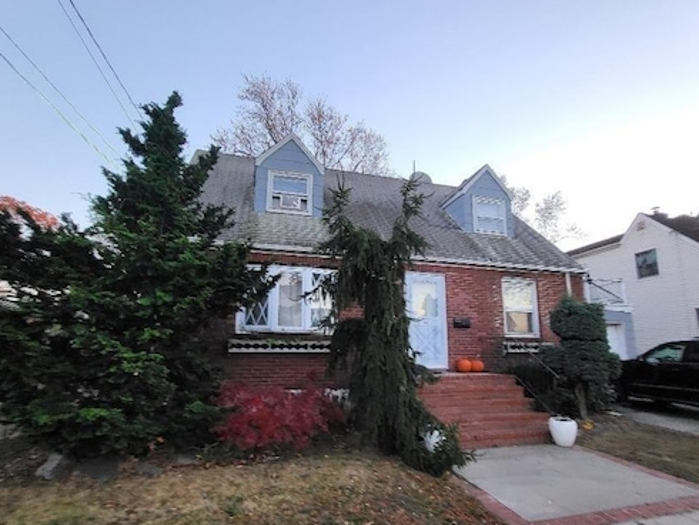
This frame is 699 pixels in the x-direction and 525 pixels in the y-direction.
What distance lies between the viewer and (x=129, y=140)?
6213 mm

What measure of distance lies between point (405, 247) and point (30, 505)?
5009 millimetres

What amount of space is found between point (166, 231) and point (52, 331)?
1.89 metres

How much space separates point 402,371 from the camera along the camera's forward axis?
512 cm

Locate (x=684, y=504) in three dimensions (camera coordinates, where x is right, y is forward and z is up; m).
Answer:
(3.76, 4.03, -2.72)

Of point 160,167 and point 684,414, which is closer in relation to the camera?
point 160,167

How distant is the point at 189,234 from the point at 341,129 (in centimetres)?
1529

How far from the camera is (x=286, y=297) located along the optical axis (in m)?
8.61

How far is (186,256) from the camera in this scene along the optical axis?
181 inches

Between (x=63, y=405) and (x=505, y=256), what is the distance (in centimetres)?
1016

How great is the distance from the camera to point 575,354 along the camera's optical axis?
7.61m

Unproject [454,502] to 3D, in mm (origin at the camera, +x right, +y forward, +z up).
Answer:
(1144, 3946, -2623)

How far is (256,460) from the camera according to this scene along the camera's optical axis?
486 cm

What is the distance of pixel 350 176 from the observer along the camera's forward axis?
13346mm

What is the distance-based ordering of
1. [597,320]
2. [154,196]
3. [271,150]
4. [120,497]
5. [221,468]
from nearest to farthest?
[120,497], [221,468], [154,196], [597,320], [271,150]

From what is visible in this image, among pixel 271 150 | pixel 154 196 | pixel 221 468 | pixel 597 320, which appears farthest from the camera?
pixel 271 150

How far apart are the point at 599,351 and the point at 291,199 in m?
8.14

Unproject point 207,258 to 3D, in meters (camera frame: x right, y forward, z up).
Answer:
(-1.80, 4.85, 0.03)

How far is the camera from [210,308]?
5165 mm

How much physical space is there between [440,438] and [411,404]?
0.59 m

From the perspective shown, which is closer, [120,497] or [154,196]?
[120,497]

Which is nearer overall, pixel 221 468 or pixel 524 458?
pixel 221 468

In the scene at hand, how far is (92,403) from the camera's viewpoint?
14.2 feet
